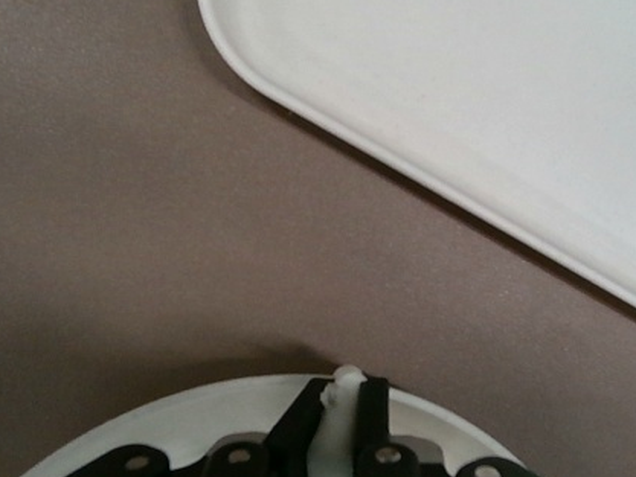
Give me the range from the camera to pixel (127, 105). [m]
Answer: Around 0.167 metres
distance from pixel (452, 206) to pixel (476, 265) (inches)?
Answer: Around 0.8 inches
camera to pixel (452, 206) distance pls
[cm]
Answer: Around 18.0 centimetres
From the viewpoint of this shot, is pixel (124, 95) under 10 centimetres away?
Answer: No
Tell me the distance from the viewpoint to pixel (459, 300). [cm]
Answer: Around 18.2 centimetres
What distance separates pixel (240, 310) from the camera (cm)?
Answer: Around 17.4 centimetres
